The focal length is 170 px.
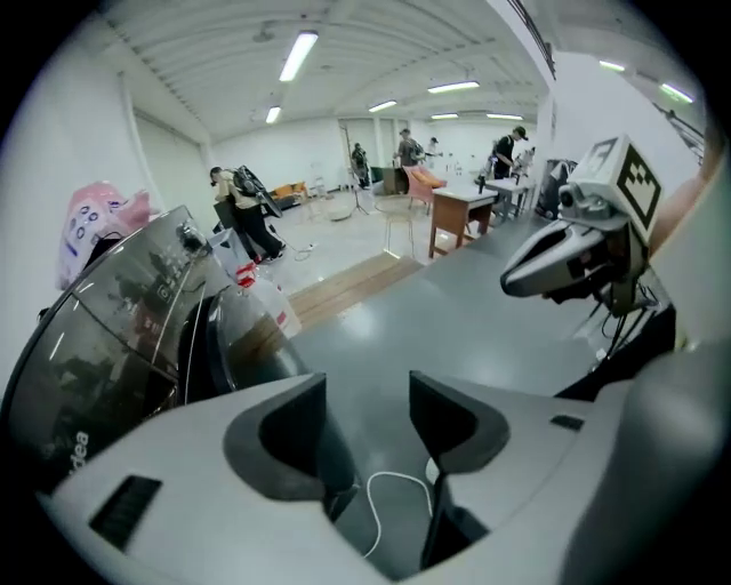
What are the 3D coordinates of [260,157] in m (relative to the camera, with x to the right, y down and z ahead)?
(-2.931, -3.801, 3.630)

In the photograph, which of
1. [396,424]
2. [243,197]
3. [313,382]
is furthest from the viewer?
[243,197]

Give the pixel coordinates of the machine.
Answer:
[127, 307]

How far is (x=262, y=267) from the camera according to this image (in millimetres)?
1287

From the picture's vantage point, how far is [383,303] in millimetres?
1132

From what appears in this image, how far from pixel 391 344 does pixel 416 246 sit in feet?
5.54

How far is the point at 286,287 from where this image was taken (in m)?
1.83

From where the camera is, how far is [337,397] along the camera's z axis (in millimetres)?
730

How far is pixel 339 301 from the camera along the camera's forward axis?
1365 millimetres

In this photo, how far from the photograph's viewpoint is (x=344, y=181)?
210.60 inches

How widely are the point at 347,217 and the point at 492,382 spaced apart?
3512 millimetres

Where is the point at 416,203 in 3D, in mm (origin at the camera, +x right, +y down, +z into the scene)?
(1129, -2002, 3543)

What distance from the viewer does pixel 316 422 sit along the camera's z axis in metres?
0.08

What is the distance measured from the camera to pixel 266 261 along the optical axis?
240.6 cm

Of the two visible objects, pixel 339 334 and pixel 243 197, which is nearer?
pixel 339 334

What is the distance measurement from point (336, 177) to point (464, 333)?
6.15 meters

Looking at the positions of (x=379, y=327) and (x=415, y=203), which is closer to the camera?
(x=379, y=327)

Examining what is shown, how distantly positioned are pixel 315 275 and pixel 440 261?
1.32 meters
